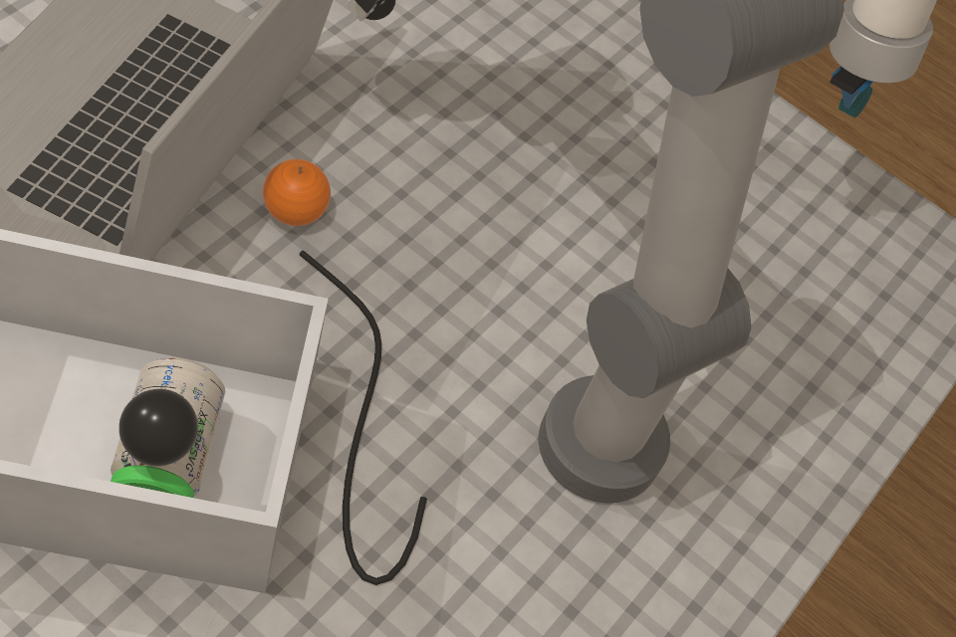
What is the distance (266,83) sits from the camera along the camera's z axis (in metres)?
1.248

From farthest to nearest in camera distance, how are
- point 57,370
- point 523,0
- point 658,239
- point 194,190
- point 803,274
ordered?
1. point 523,0
2. point 803,274
3. point 194,190
4. point 57,370
5. point 658,239

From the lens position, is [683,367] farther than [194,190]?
No

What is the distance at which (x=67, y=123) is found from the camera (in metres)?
1.269

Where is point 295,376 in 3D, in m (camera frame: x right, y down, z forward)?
(-0.154, 0.049, 1.172)

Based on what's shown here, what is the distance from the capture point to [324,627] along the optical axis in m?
1.067

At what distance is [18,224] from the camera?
120.0 cm

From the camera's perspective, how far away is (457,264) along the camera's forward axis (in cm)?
128.4

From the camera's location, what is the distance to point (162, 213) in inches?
45.41

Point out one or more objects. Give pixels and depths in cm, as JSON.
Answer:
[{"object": "ball", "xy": [158, 427], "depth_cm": 99.4}]

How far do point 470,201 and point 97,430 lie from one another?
0.417 meters

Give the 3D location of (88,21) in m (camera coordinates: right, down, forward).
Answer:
(-0.376, -0.287, 1.343)

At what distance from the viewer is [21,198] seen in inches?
47.85

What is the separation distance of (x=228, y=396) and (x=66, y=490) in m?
0.213

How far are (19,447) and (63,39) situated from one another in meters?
0.434

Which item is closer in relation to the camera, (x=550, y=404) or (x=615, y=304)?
(x=615, y=304)

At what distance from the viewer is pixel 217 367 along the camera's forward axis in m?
1.171

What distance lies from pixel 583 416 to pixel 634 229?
10.70 inches
